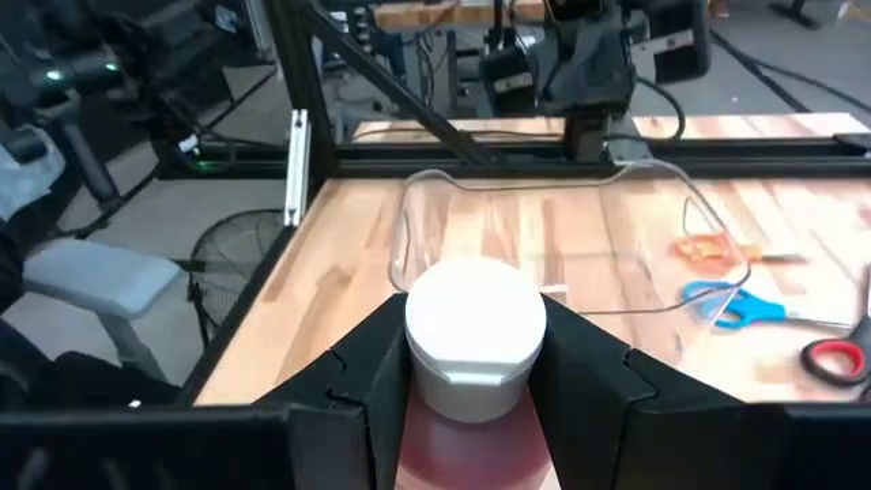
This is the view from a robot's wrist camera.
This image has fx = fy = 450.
I need the width of the white cap. Answer in a sentence. To fit around the white cap, the fingers should spread 28 mm.
Estimate the distance from the camera to the white cap. Answer in a sentence. From the lens, the white cap is about 90 mm away.
